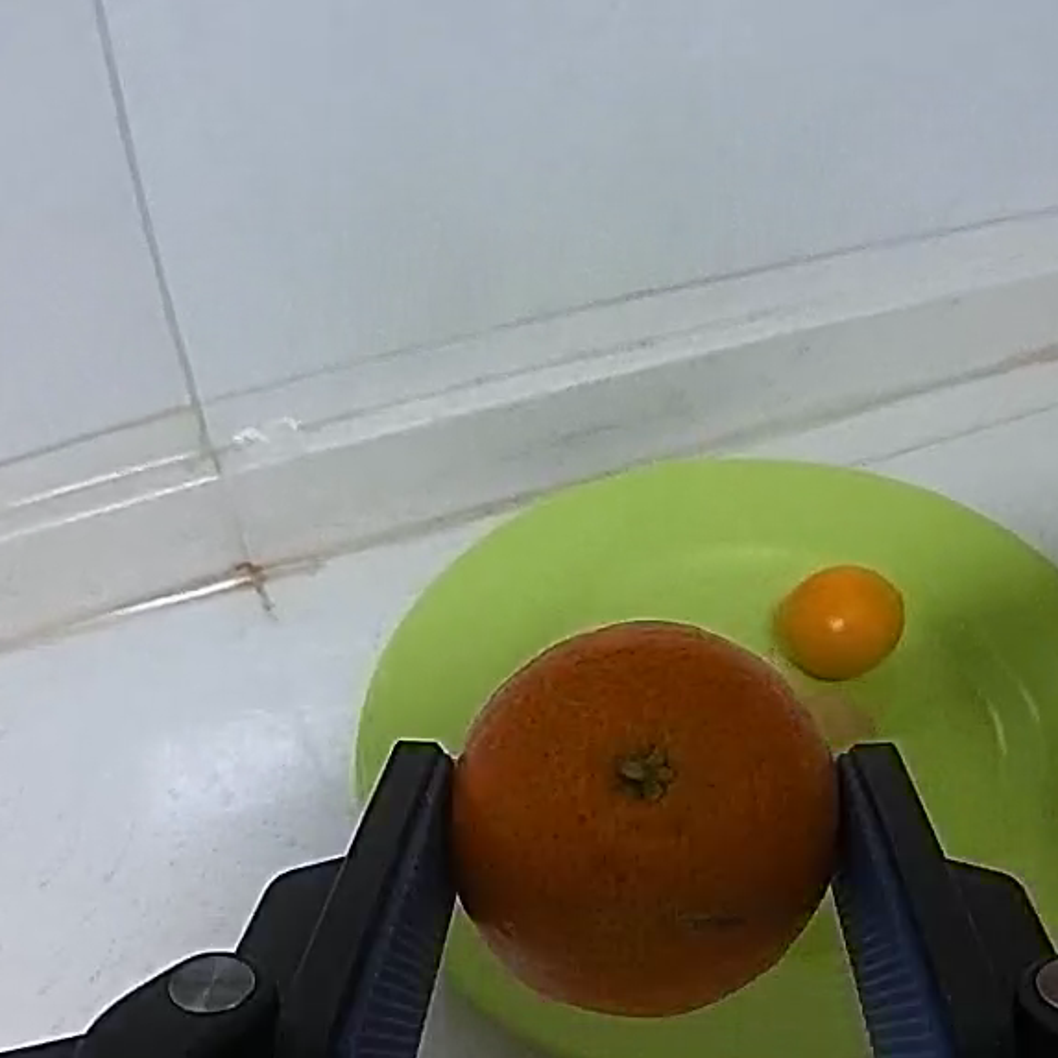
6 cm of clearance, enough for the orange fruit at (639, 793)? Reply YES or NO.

YES.

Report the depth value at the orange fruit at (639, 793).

95 mm.

